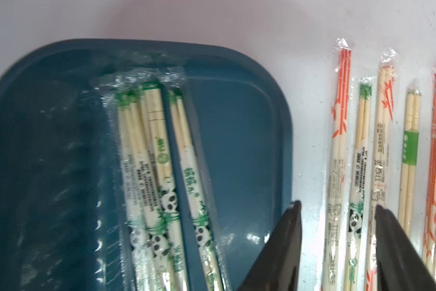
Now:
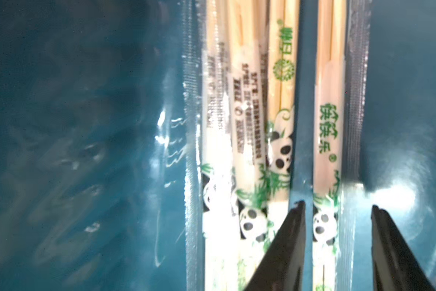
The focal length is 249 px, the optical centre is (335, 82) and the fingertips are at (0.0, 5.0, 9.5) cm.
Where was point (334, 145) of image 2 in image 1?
[196, 188]
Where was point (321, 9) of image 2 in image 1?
[175, 126]
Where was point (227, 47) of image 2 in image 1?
[132, 156]
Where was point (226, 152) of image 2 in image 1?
[138, 212]
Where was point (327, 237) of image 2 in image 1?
[204, 241]
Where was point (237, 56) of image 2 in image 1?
[137, 158]
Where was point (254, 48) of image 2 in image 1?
[145, 153]
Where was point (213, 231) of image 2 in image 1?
[138, 260]
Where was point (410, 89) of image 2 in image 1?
[226, 152]
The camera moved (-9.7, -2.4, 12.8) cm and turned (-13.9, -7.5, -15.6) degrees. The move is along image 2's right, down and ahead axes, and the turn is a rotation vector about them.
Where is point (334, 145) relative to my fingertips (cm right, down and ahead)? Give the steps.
Match in image 1: (196, 188)
Lens distortion: small
Without the rotation = (196, 188) rotated by (13.9, 7.5, 15.6) degrees = (229, 87)
Parallax in x = 229 - 334 = -105 px
Pixels from centre = 229 - 335 = -106 px
Depth = (focal length * move right - pixels from centre * move ahead) / parallax = (249 * (-9.7) - (-106) * 12.8) / (-105) = (-2415.3 - (-1356.8)) / (-105) = -1058.5 / (-105) = 10.1 cm
Right of the camera: about 0.0 cm
Down from the camera: about 2.4 cm
Offset = (right, down, depth) - fingertips = (0.0, 2.4, 10.1) - (0.0, 5.0, 9.5) = (0.0, -2.6, 0.6) cm
Would closing now pinch that exact spot? no
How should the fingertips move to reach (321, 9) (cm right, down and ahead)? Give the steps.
Match in image 1: (175, 126)
Lens distortion: small
Without the rotation = (175, 126) rotated by (13.9, 7.5, 15.6) degrees = (219, 27)
Parallax in x = 219 - 321 = -102 px
Pixels from centre = 219 - 335 = -116 px
Depth = (focal length * move right - pixels from centre * move ahead) / parallax = (249 * (-9.7) - (-116) * 12.8) / (-102) = (-2415.3 - (-1484.8)) / (-102) = -930.5 / (-102) = 9.1 cm
Right of the camera: about -0.5 cm
Down from the camera: about -2.5 cm
Offset = (right, down, depth) - fingertips = (-0.5, -2.5, 9.1) - (0.0, 5.0, 9.5) = (-0.5, -7.5, -0.4) cm
Would closing now pinch that exact spot? no
